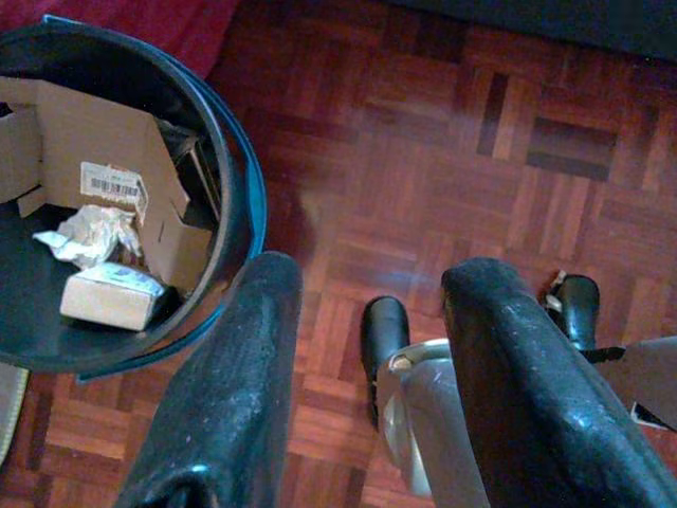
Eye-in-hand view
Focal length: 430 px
Q: Less than 30 cm between the lens and the dark bin @ x=238, y=202? Yes or no?
A: No.
Q: Distance of the point at x=85, y=461 from the lens? Measure in cm. Number only.
A: 68.5
Q: Report the depth value at the point at x=331, y=179. Measure in cm. Number only.
A: 66.3
Q: Measure how far the dark bin @ x=238, y=202 and the point at x=461, y=65 are from each other. Measure in cm. Number only.
A: 44.4
Q: Has the point at x=369, y=286 got more than 130 cm of space between it and the camera? Yes or no?
A: No.
